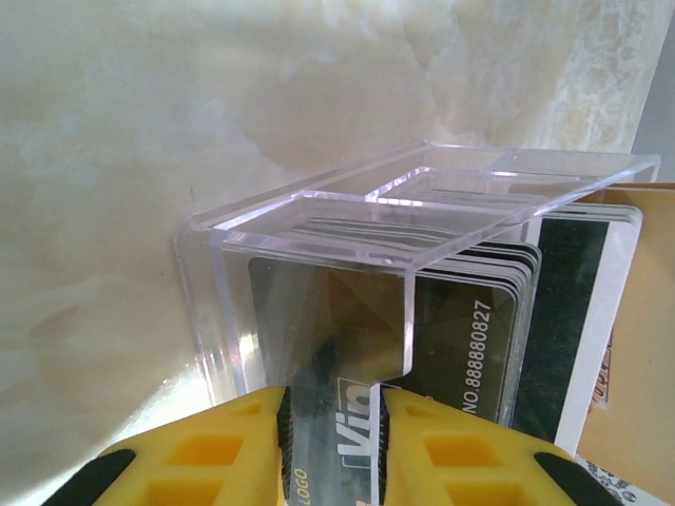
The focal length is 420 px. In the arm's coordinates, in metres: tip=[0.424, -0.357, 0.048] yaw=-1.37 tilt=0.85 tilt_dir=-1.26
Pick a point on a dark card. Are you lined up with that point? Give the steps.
Dark card: pixel (464, 327)
Where the gripper would land if it went straight down: (334, 407)
Offset right in the picture ~ 0.010 m
Offset up in the picture ~ 0.025 m
Picture right, in the arm's axes = (cos(yaw), sin(yaw)) = (cos(-1.37), sin(-1.37)) = (0.199, -0.980)
Picture up, in the arm's axes = (-sin(yaw), cos(yaw)) = (0.980, 0.199)
Move = offset right * picture right + offset up * picture up = 0.010 * (0.199, -0.980) + 0.025 * (0.980, 0.199) = (0.026, -0.005) m
New position = tip + move = (0.424, -0.357) + (0.026, -0.005) = (0.450, -0.362) m
Distance to move = sqrt(0.026**2 + (-0.005)**2) = 0.026 m
Lined up (within 0.02 m)? 0.026 >= 0.02, so no
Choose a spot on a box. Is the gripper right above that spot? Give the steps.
Box: pixel (316, 211)
Where the gripper would land if it went straight down: (334, 407)
Offset right in the picture ~ 0.016 m (measured in the arm's xy plane; from this camera angle, the point appears left of the landing spot)
Offset up in the picture ~ 0.039 m
Picture right, in the arm's axes = (cos(yaw), sin(yaw)) = (cos(-1.37), sin(-1.37)) = (0.199, -0.980)
Picture up, in the arm's axes = (-sin(yaw), cos(yaw)) = (0.980, 0.199)
Move = offset right * picture right + offset up * picture up = 0.016 * (0.199, -0.980) + 0.039 * (0.980, 0.199) = (0.041, -0.008) m
New position = tip + move = (0.424, -0.357) + (0.041, -0.008) = (0.465, -0.365) m
Distance to move = sqrt(0.041**2 + (-0.008)**2) = 0.042 m
Lined up (within 0.02 m)? 0.042 >= 0.02, so no
